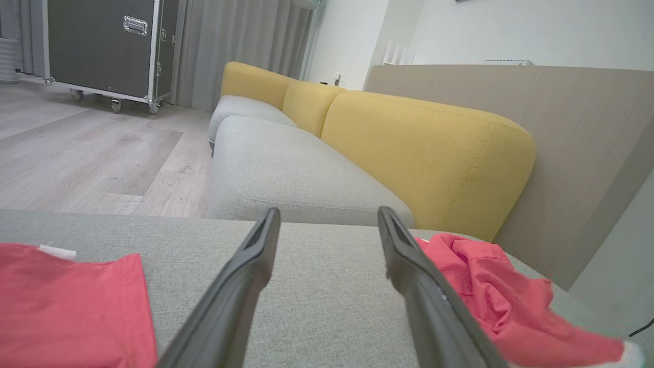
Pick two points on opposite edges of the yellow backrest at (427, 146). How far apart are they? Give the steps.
Physical size ≈ 41.9 cm
Edges: (414, 219), (436, 103)
Size in pixels = √((436 − 414)² + (219 − 103)²) = 118 px
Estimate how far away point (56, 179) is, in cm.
93.6
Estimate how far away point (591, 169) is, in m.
0.668
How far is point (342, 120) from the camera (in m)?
1.397
